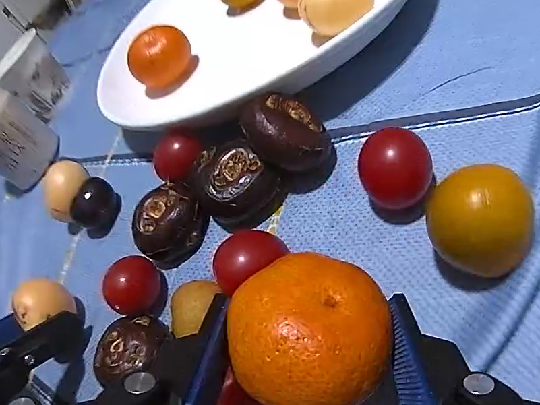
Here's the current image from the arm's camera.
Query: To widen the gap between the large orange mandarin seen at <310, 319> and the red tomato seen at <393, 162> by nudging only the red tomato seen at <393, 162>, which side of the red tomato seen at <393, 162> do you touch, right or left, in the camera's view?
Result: left
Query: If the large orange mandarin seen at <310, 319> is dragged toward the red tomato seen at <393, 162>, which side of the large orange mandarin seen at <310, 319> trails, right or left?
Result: left
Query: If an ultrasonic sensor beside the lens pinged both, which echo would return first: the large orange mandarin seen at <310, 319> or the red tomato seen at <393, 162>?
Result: the large orange mandarin
